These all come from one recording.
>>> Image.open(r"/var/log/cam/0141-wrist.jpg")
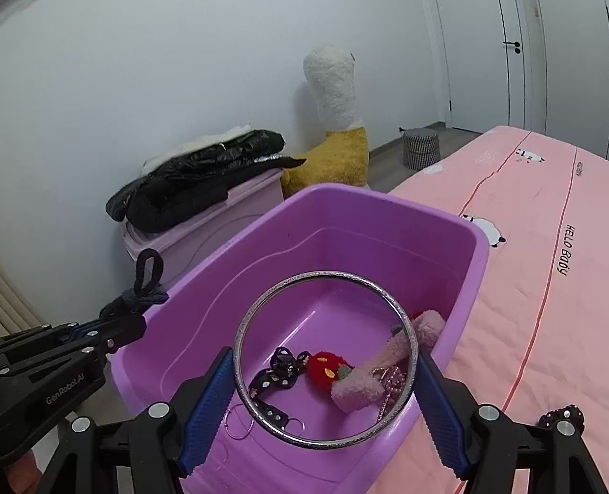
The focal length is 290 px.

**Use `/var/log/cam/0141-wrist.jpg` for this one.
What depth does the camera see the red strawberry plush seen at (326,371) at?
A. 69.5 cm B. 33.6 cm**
B.

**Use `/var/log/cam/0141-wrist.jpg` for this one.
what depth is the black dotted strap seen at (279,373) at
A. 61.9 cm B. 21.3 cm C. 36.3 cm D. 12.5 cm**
C.

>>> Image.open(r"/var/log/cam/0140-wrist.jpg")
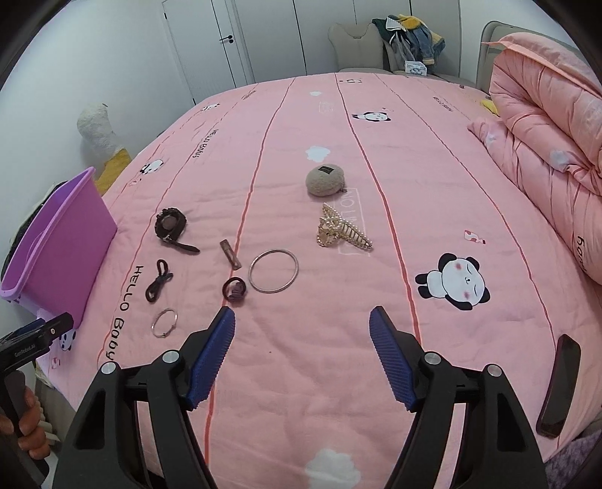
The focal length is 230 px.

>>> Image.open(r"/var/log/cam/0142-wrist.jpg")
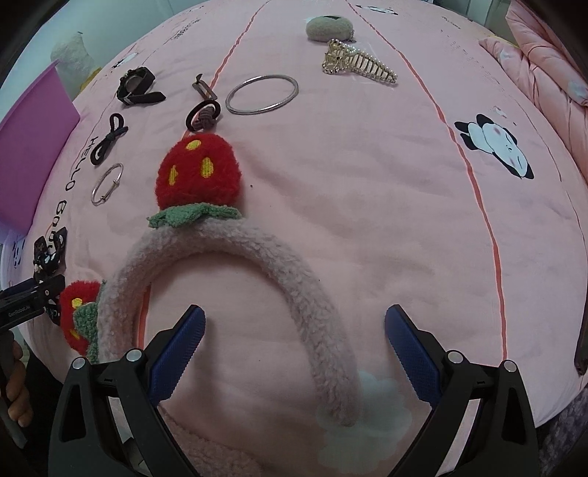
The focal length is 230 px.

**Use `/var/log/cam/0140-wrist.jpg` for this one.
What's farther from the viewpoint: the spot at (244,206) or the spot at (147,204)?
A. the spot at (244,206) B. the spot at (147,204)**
B.

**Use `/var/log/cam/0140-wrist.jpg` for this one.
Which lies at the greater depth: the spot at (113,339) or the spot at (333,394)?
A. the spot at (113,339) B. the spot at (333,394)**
A.

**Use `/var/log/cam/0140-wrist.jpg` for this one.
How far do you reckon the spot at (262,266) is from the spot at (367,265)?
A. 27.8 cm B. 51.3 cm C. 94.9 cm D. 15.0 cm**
D.

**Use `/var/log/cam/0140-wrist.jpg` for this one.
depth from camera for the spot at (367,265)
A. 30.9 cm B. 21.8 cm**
A.

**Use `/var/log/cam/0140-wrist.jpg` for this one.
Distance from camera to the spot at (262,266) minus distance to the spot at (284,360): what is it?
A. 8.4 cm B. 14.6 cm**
A.

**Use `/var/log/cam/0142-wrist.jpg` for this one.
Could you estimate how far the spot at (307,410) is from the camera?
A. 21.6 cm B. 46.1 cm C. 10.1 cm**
C.

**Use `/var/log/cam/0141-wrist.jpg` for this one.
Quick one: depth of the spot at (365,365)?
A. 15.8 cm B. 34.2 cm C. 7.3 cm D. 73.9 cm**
B.

